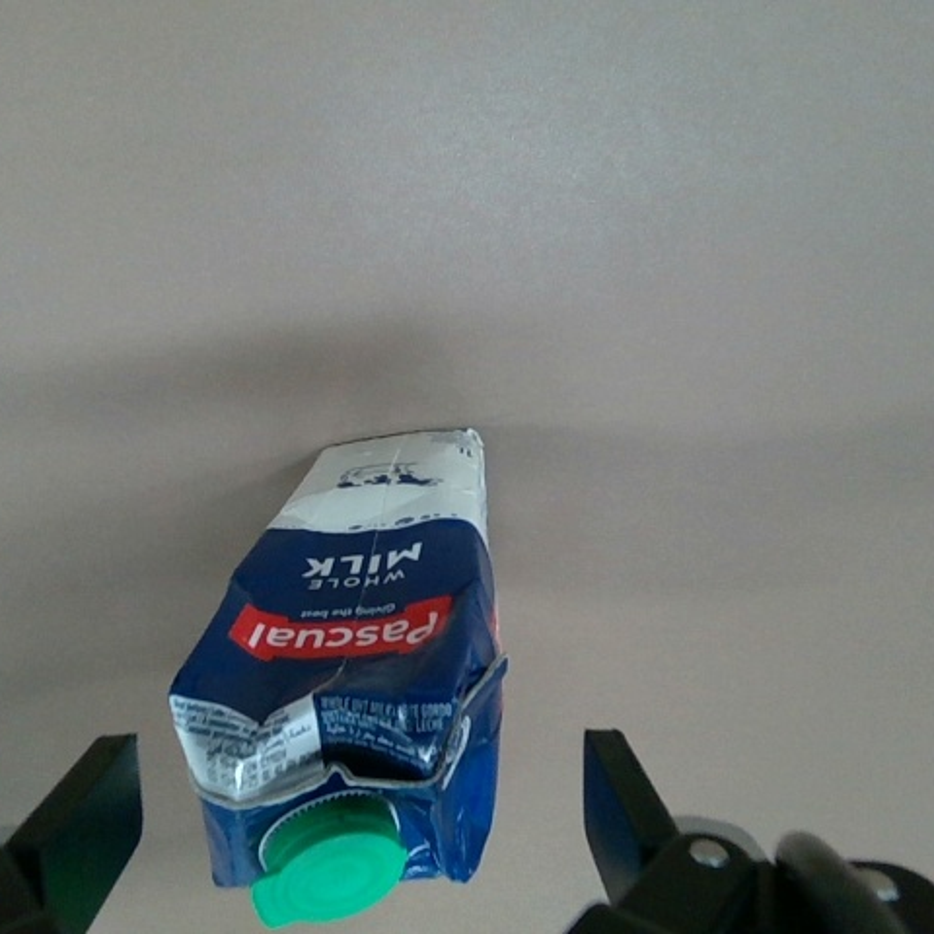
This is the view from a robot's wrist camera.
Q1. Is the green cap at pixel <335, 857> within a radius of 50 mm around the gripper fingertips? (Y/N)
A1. Y

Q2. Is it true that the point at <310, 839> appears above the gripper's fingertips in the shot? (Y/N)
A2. N

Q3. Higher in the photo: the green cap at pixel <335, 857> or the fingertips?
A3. the fingertips

